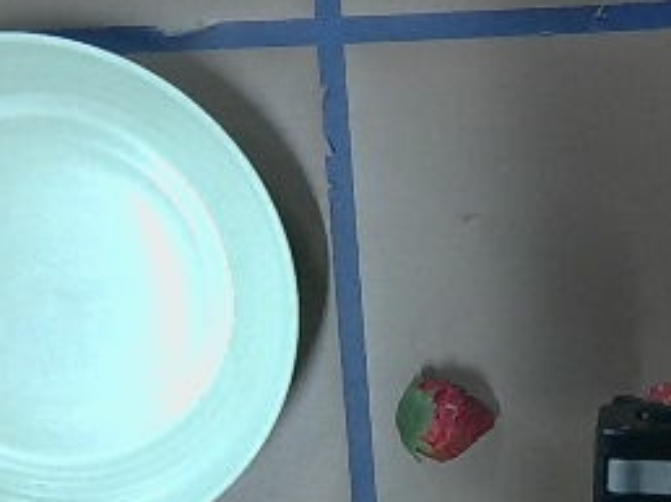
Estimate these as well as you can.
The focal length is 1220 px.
the spot at pixel <16, 172> z-depth	18.8 inches
range to the spot at pixel <305, 206>	18.5 inches
distance the spot at pixel <243, 448> to the spot at pixel <487, 240>	4.8 inches
the spot at pixel <427, 461> z distance from camera	19.1 inches
the spot at pixel <157, 40> range from camera	18.2 inches
